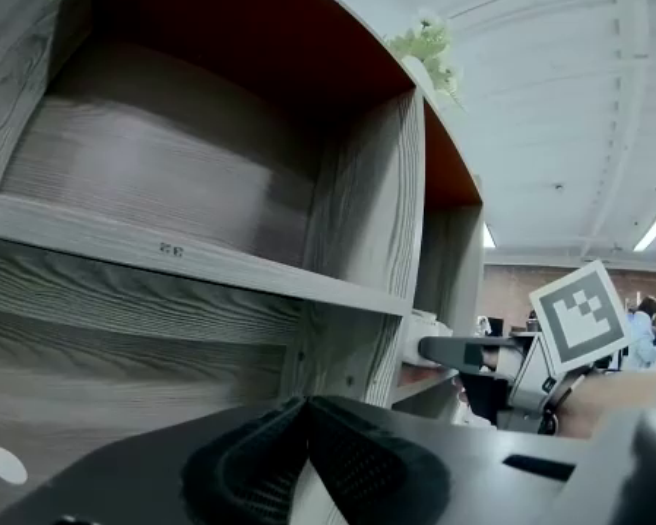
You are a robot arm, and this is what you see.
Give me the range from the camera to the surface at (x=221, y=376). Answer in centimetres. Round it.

18 centimetres

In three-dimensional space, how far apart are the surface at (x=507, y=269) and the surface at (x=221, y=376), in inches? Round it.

216 inches

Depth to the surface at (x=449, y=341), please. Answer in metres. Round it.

0.20 metres

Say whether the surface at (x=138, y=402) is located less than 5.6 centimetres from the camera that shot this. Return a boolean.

False

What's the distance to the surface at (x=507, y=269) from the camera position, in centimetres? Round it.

405 centimetres

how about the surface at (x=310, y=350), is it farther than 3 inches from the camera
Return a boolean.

True

